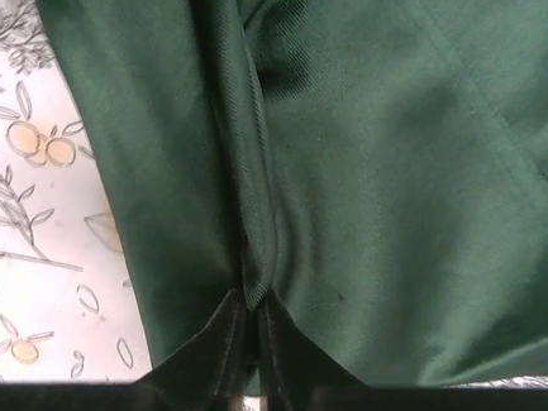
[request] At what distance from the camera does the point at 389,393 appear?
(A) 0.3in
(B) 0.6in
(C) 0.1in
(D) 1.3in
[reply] D
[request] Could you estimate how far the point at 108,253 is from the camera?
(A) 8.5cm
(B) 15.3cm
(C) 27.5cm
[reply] B
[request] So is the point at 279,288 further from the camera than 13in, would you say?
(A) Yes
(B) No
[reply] B
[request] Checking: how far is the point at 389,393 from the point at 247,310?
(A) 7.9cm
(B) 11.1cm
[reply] B
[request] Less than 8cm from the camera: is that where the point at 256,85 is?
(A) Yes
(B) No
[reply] B
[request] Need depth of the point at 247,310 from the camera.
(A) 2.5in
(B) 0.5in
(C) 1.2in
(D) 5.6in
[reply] D
